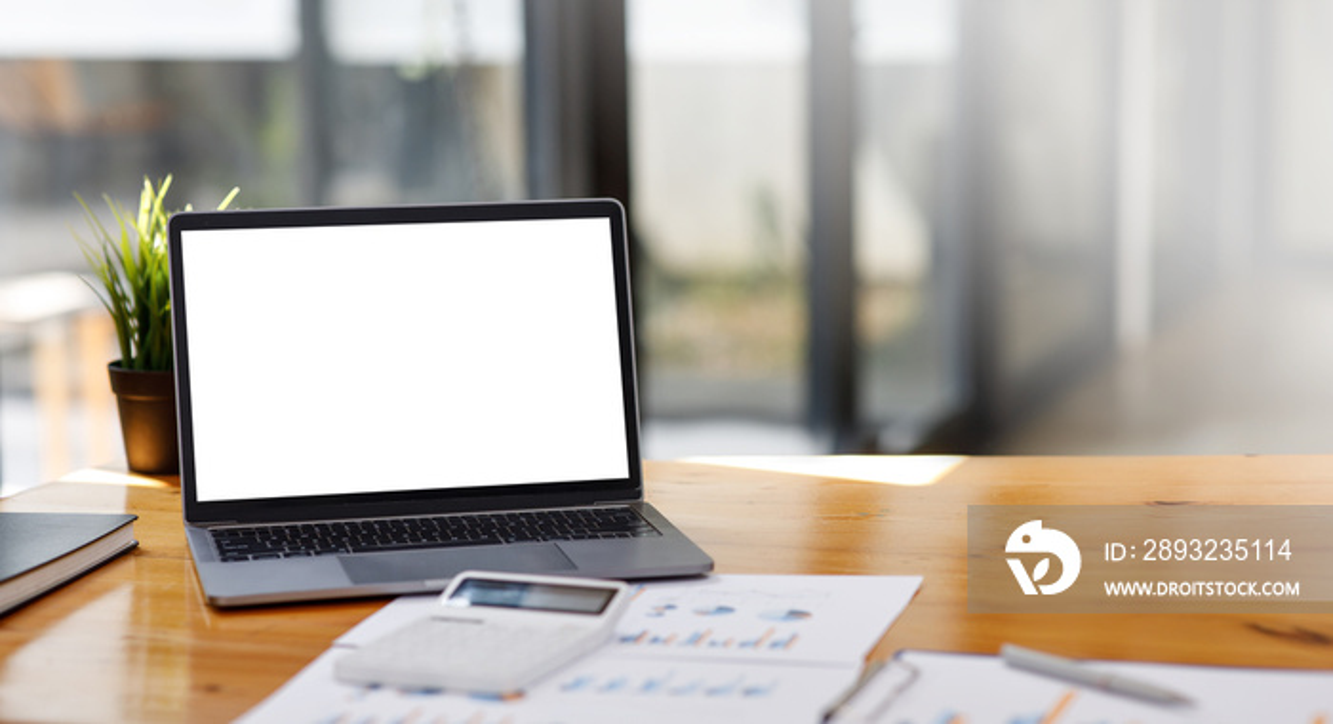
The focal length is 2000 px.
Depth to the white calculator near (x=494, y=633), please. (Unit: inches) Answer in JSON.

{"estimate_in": 41.7}

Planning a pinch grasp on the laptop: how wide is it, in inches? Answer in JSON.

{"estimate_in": 11.8}

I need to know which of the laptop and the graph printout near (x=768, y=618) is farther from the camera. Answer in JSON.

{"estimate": "laptop"}

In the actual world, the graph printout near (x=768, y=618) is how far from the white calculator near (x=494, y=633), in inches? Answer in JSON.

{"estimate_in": 6.1}

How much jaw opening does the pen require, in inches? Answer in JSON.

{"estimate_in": 0.4}

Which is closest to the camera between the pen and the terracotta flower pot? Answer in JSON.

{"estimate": "pen"}

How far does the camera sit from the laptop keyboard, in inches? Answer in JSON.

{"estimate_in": 48.8}

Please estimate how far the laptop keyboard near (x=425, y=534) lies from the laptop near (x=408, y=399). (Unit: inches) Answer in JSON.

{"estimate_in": 4.0}

